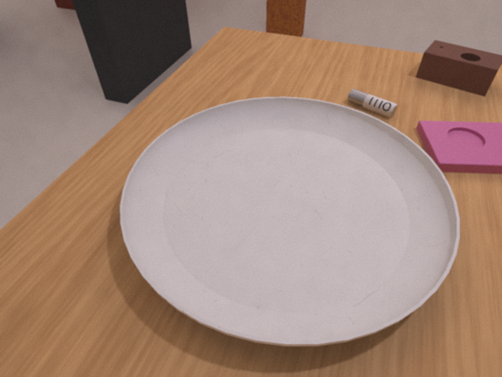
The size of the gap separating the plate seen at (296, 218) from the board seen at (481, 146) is 23 mm.
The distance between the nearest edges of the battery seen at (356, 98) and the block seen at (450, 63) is 90 mm.
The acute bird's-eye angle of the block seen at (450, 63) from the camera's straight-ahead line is 53°.
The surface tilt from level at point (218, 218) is 0°.
